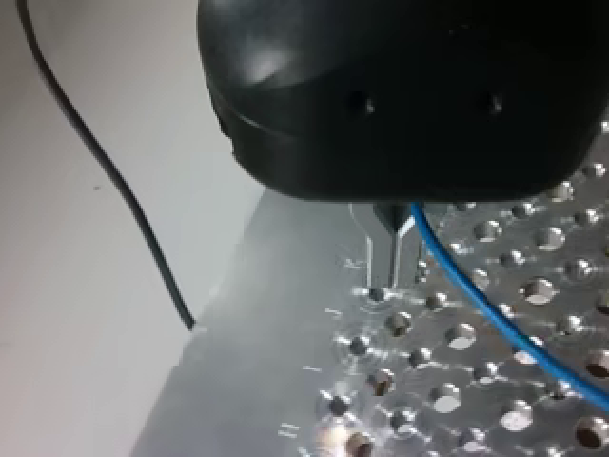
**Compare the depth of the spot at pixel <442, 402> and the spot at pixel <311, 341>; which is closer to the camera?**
the spot at pixel <442, 402>

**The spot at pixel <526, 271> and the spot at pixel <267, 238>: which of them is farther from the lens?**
the spot at pixel <267, 238>

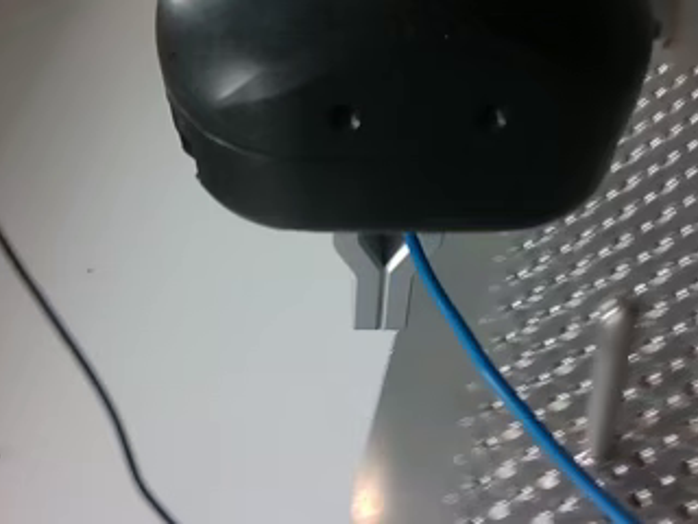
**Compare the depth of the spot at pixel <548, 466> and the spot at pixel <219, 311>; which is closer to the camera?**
the spot at pixel <548, 466>

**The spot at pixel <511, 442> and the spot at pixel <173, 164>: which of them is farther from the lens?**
the spot at pixel <173, 164>

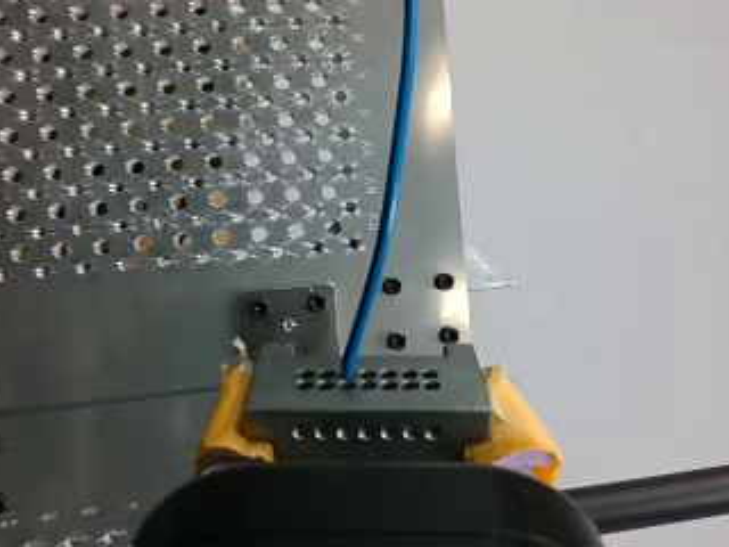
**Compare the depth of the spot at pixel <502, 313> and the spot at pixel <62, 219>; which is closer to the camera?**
the spot at pixel <62, 219>

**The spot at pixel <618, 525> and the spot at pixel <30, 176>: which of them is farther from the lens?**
the spot at pixel <618, 525>

